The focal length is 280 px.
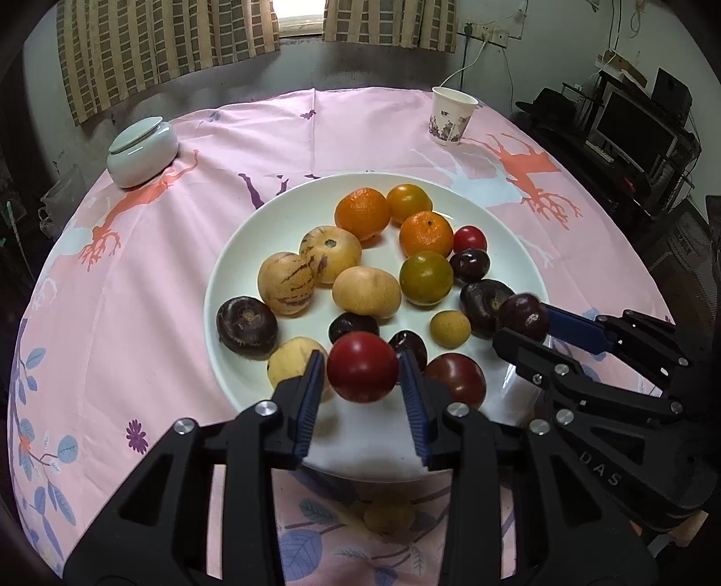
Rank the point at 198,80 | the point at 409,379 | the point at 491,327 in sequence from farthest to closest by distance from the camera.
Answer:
the point at 198,80
the point at 491,327
the point at 409,379

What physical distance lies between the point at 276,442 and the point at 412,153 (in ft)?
1.242

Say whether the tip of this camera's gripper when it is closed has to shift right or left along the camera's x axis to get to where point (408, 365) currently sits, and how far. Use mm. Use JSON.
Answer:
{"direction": "right", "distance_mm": 18}

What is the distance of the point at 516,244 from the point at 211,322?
0.248m

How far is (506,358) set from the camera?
0.428 feet

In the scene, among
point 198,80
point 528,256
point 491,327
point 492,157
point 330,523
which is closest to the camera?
point 330,523

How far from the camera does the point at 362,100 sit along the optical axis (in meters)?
0.468

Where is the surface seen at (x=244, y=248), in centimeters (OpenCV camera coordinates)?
(-9.2, -3.0, 20.7)

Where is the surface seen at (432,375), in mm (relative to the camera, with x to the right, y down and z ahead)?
(41, 50, 147)

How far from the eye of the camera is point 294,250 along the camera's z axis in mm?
231

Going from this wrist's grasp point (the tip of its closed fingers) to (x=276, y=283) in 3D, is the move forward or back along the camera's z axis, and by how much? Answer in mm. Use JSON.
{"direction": "forward", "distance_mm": 41}

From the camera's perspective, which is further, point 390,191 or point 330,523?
point 390,191

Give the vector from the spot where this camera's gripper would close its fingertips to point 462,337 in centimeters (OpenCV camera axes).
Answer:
(6.9, 0.0, 4.5)

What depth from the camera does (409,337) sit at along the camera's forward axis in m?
0.166

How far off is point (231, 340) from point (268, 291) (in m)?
0.040

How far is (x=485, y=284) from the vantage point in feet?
0.624

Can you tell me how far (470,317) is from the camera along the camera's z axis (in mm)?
185

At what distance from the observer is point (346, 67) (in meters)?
0.801

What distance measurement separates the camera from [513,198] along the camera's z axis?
296 millimetres

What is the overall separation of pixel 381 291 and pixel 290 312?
6.3 cm

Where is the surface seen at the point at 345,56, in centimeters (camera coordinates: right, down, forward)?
(-5.4, -84.8, 76.1)

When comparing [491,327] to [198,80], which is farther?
[198,80]

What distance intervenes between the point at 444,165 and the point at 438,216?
0.171m

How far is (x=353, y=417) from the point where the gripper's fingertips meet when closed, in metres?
0.054

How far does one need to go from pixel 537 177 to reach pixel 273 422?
17.03 inches

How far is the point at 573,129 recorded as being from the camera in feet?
2.505
